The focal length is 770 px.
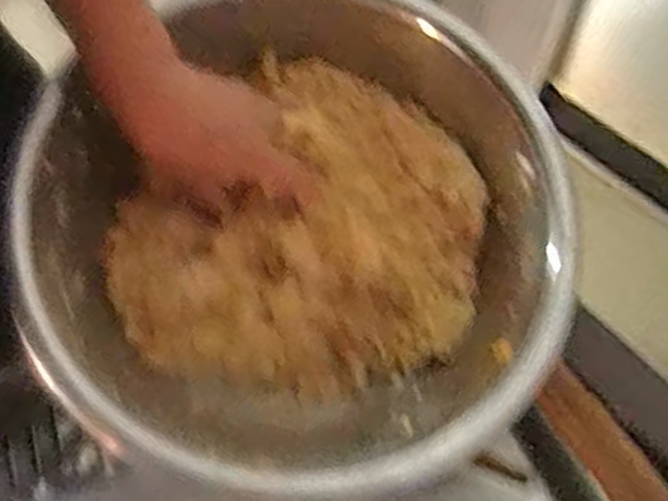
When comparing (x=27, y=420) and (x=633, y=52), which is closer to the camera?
(x=27, y=420)

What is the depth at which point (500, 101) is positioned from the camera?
566 mm

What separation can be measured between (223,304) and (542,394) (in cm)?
22.8

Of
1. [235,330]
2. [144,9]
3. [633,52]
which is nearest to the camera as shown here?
[144,9]

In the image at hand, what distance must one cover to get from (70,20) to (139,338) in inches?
8.92

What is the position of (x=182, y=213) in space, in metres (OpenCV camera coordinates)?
(-0.112, -0.028, 0.559)

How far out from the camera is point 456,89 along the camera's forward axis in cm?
58.4

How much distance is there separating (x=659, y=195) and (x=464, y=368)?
1074mm

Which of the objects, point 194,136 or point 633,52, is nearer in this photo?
point 194,136

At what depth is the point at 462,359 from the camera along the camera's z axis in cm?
54.3

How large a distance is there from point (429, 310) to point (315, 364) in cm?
9.1

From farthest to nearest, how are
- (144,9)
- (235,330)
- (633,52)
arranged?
(633,52)
(235,330)
(144,9)

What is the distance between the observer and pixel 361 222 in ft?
1.858

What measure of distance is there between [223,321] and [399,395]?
0.457 feet

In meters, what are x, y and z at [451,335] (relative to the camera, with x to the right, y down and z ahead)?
(0.082, 0.060, 0.559)

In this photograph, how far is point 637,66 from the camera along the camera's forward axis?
1.478 metres

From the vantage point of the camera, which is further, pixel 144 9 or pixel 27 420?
pixel 27 420

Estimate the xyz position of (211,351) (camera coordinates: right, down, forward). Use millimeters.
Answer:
(-88, 72, 548)

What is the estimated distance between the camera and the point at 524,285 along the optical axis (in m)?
0.539

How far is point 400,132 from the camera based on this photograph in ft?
1.959

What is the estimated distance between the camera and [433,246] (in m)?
0.578

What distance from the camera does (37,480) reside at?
1.868 feet

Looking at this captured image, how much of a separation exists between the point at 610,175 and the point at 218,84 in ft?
3.801
